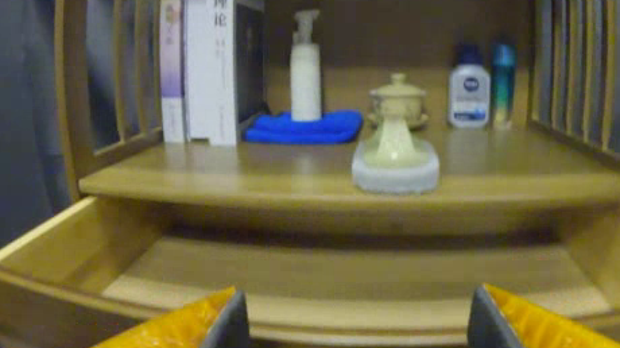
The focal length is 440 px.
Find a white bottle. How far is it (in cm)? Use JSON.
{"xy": [305, 54], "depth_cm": 62.6}
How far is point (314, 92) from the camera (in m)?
0.64
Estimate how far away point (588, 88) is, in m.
0.46
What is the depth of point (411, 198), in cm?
34.2
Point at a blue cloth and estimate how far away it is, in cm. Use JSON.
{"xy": [334, 128], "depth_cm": 54.6}
